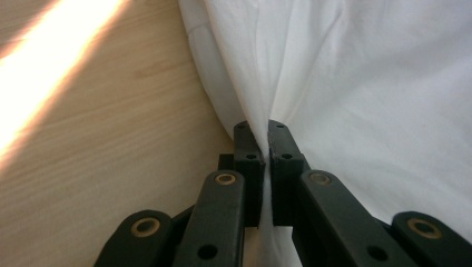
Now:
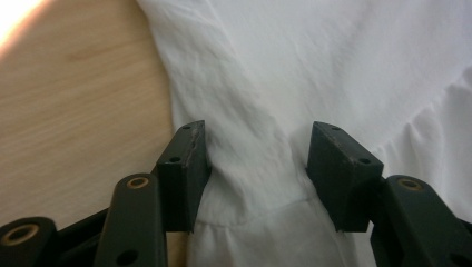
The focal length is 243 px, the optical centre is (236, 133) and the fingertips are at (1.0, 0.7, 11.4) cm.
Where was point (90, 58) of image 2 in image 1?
[156, 75]
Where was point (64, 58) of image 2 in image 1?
[132, 75]
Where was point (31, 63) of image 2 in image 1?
[104, 80]
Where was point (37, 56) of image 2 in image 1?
[109, 72]
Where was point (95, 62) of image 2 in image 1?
[161, 80]
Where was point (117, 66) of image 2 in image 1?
[181, 83]
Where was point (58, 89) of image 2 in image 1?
[129, 105]
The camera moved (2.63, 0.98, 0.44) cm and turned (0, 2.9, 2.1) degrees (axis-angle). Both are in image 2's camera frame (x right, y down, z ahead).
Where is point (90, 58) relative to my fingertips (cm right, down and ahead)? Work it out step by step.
In image 1: (156, 75)
Lens distortion: small
Corrected for the turn = (156, 75) rotated by (0, -2.9, -2.1) degrees = (140, 77)
Parallax in x = 140 - 90 = 50 px
Pixels from centre = 140 - 236 = -96 px
Depth = (focal length * move right - pixels from centre * move ahead) / parallax = (243 * 2.63 - (-96) * 0.44) / 50 = (639.09 - (-42.24)) / 50 = 681.33 / 50 = 13.6 cm
Right of the camera = (x - centre x) * depth / focal length = (90 - 236) * 13.6 / 243 = -8.2 cm
Down from the camera = (y - centre y) * depth / focal length = (58 - 133) * 13.6 / 243 = -4.2 cm
Offset = (right, down, depth) - fingertips = (-8.2, -4.2, 13.6) - (1.0, 0.7, 11.4) = (-9.2, -4.9, 2.2) cm
Between the fingers? no
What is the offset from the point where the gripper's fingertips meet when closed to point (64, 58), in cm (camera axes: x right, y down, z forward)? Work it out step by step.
In image 1: (132, 75)
Lens distortion: small
Corrected for the turn = (132, 75) rotated by (0, -2.9, -2.1) degrees = (115, 78)
Parallax in x = 115 - 64 = 51 px
Pixels from centre = 115 - 236 = -121 px
Depth = (focal length * move right - pixels from centre * move ahead) / parallax = (243 * 2.63 - (-121) * 0.44) / 51 = (639.09 - (-53.24)) / 51 = 692.33 / 51 = 13.6 cm
Right of the camera ~ -9.8 cm
Down from the camera ~ -4.3 cm
Offset = (right, down, depth) - fingertips = (-9.8, -4.3, 13.6) - (1.0, 0.7, 11.4) = (-10.8, -5.0, 2.2) cm
Between the fingers? no
